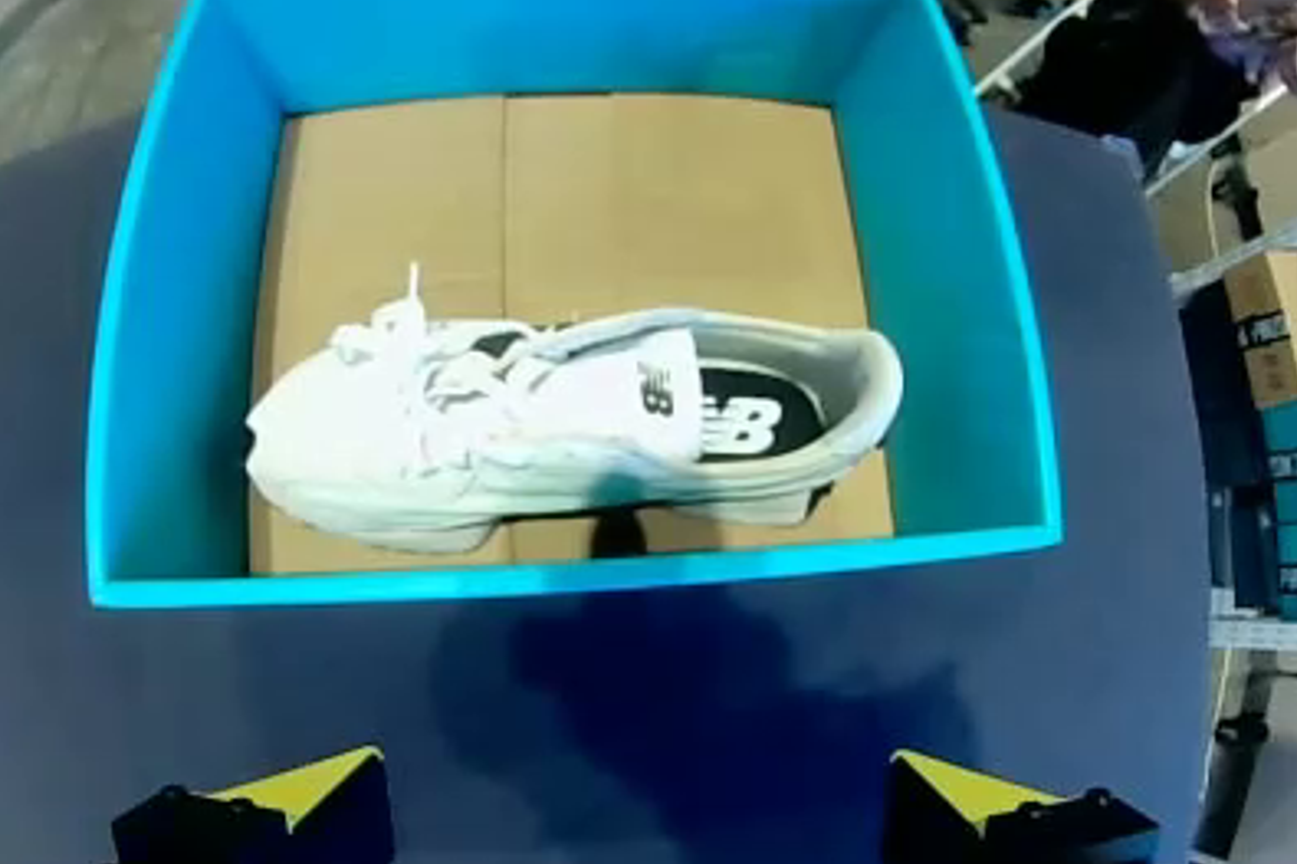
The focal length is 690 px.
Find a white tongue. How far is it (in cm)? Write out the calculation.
Pixel: (635, 395)
Edge pixels: (533, 394), (701, 394)
Span in pixels = 701 - 533 = 168 px
True span ≈ 6.4 cm
Distance from the camera = focal length × true span / span in pixels = 690 × 6.4 / 168 = 26.3 cm
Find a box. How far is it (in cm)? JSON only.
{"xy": [563, 8], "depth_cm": 29.2}
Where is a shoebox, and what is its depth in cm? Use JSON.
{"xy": [438, 41], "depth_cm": 30.6}
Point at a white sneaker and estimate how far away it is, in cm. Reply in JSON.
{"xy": [415, 435], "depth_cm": 26.0}
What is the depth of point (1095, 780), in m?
0.39
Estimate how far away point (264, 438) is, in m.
0.27
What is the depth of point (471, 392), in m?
0.26
